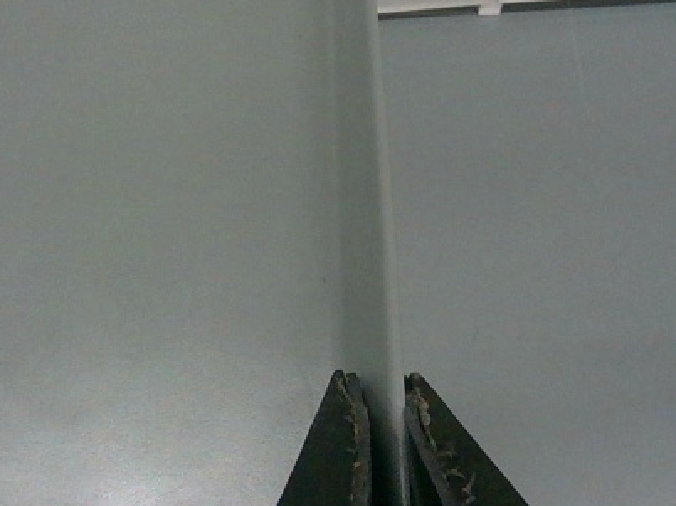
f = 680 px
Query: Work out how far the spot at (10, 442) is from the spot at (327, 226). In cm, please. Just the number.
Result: 6.4
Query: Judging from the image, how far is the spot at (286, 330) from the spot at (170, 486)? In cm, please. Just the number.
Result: 3.0
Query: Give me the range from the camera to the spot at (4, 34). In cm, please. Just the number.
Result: 14.4
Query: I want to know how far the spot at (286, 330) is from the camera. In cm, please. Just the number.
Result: 11.2
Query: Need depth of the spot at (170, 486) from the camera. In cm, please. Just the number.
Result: 10.0
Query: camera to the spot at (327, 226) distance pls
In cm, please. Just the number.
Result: 12.6
